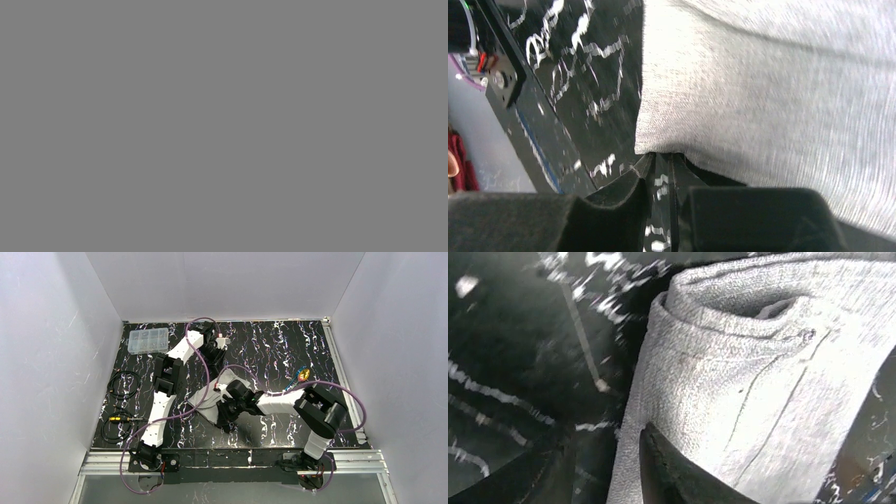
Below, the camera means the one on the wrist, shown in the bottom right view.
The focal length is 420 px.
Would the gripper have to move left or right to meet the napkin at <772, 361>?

right

